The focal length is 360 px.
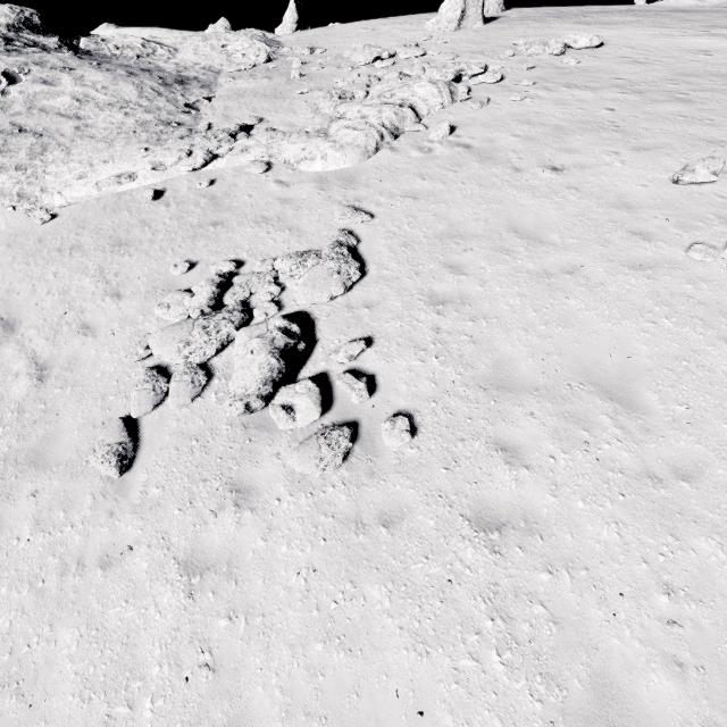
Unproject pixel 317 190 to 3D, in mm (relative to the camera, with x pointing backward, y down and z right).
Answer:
(-10930, -5209, -1383)

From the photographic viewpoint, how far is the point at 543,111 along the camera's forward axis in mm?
12469

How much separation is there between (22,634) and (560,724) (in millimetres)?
6900

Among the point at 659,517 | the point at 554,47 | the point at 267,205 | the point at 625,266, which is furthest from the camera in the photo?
the point at 554,47

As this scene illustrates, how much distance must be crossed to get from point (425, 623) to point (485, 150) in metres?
12.2

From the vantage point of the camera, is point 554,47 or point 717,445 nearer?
point 717,445

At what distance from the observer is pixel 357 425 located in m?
6.16

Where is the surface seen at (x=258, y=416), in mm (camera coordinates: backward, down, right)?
(-6512, 946, -1882)

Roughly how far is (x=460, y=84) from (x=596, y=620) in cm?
1757

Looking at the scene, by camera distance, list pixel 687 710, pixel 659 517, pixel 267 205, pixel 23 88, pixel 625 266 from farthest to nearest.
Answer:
pixel 23 88, pixel 267 205, pixel 625 266, pixel 659 517, pixel 687 710

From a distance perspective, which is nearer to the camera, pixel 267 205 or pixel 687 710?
pixel 687 710

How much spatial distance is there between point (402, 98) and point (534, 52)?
8.39 metres

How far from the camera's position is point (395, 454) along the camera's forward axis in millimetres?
5789

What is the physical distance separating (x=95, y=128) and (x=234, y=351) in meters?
13.7

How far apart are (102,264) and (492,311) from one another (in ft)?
33.2

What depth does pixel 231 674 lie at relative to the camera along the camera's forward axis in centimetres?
448

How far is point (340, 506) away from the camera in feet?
17.9

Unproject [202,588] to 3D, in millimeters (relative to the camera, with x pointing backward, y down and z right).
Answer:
(-5047, 3131, -2232)

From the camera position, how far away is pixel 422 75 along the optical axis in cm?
1622

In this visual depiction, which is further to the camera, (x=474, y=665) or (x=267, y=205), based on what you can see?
(x=267, y=205)

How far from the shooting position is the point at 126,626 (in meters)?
4.90

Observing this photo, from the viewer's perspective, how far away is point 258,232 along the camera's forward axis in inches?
390

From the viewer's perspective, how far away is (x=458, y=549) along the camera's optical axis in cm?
493
